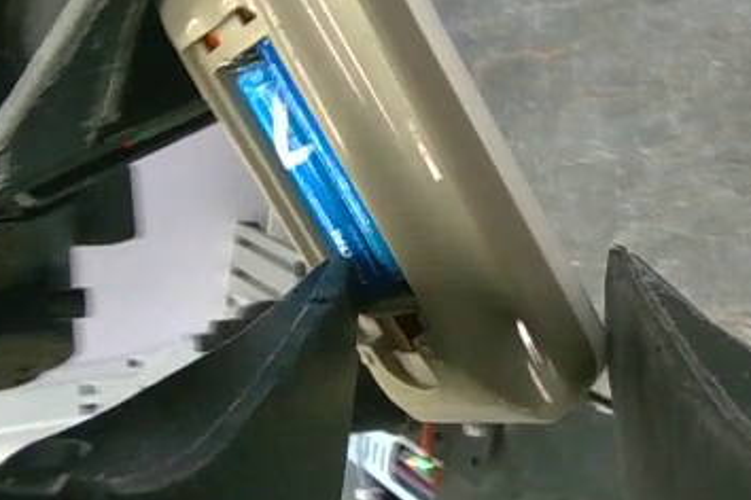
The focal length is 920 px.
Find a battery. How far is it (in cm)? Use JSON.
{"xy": [285, 117], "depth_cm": 13.9}
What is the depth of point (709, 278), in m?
0.44
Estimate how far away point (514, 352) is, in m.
0.13
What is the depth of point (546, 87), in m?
0.54
